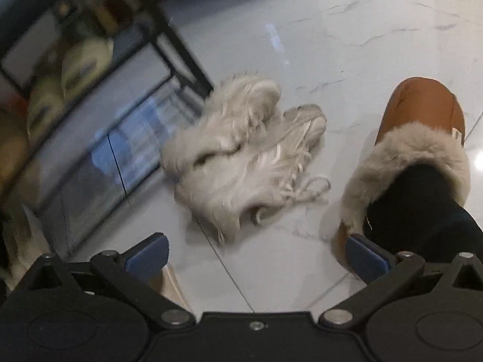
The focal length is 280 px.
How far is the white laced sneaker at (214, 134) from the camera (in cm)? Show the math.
Real span ≈ 23.3 cm
Edge pixels: (175, 177), (266, 78)
Apparent span = √((266 - 175)² + (177 - 78)²) = 134 px
Depth = focal length × real span / apparent span = 280 × 23.3 / 134 = 48.7 cm
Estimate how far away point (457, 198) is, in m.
0.24
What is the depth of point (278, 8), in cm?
83.1
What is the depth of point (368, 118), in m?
0.43
